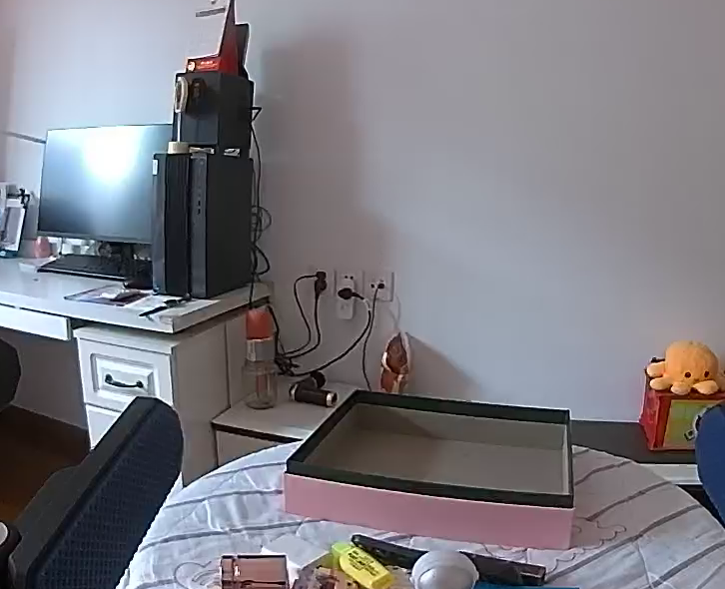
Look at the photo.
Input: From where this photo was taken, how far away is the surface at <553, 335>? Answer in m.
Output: It's 1.602 m away.
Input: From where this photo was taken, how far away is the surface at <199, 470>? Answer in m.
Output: It's 1.459 m away.
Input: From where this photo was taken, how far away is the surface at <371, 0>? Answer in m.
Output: It's 1.612 m away.
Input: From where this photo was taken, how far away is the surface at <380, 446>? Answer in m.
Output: It's 0.739 m away.
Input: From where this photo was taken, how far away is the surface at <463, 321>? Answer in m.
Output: It's 1.662 m away.
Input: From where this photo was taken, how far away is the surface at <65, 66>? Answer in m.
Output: It's 1.932 m away.
